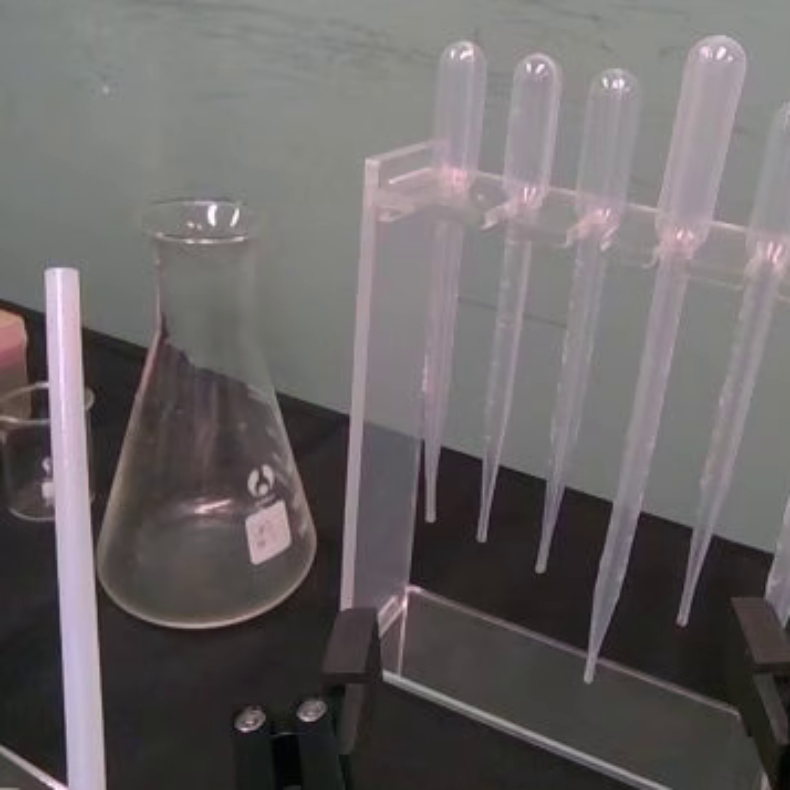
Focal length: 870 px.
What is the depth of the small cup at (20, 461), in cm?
37.4
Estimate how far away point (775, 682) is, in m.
0.155
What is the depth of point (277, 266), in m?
0.812
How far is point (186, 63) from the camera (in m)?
0.783
